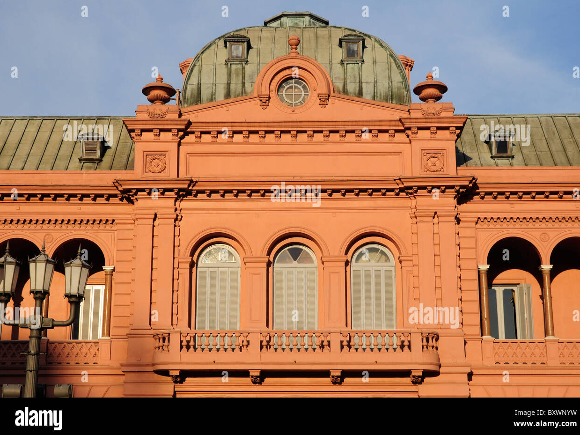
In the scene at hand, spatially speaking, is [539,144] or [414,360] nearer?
[414,360]

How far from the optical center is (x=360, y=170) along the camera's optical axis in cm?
2883

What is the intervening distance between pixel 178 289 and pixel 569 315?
44.0ft

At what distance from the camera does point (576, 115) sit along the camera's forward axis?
111ft

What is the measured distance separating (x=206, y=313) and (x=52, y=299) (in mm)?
5976

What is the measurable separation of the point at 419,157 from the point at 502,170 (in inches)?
121

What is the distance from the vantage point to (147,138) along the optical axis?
1141 inches

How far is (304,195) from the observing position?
93.1 ft

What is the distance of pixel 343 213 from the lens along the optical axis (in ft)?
93.1

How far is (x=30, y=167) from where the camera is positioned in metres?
31.7

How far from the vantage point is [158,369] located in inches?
1027

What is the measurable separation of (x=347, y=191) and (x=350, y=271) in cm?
267

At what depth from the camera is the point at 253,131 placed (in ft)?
95.0

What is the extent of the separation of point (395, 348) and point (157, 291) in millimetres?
7793

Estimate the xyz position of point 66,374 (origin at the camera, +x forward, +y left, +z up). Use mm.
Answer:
(27461, 7165, -5022)

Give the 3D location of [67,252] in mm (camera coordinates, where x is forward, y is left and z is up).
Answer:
(30588, 7949, -1252)

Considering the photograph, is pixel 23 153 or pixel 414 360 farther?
pixel 23 153

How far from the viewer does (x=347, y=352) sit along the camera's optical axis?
85.2 ft

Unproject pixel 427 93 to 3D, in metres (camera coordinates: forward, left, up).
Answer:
(28.98, -4.67, 4.19)

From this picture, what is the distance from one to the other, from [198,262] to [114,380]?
15.3 ft
